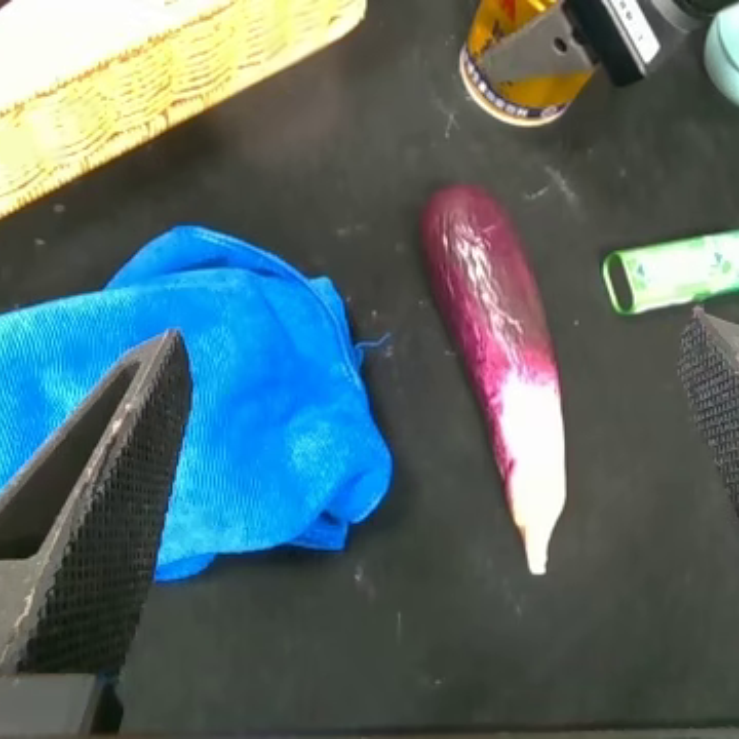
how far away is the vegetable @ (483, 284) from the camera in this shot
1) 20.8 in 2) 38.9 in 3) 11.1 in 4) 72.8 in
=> 3
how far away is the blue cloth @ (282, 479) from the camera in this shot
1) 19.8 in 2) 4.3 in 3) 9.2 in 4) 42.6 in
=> 3
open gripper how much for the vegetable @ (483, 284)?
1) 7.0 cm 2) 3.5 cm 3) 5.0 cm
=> 2
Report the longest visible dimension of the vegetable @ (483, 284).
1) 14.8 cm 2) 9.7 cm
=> 1
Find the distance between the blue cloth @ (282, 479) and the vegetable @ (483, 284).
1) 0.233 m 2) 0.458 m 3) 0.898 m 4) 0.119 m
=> 4
